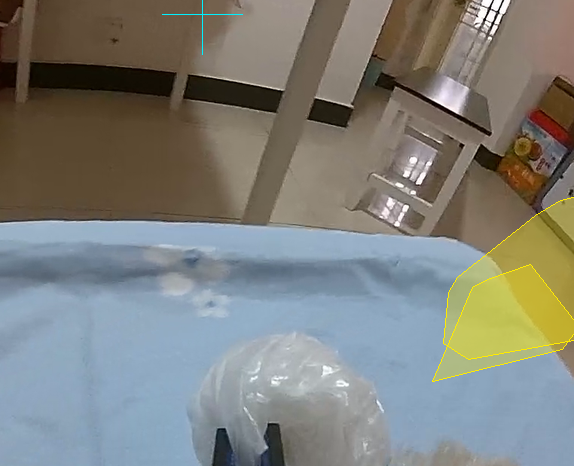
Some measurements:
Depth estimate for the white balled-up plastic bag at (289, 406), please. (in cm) about 11.2 cm
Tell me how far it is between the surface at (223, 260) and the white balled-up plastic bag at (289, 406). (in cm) about 16.3 cm
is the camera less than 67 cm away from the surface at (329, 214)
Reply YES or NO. NO
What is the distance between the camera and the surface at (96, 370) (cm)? about 19.5 cm
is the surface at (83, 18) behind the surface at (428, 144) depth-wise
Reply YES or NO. NO
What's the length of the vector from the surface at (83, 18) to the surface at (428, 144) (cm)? about 172.3 cm
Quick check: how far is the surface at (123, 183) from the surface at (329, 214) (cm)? about 62.0 cm
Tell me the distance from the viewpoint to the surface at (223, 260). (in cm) about 26.8 cm
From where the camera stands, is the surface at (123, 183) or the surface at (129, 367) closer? the surface at (129, 367)
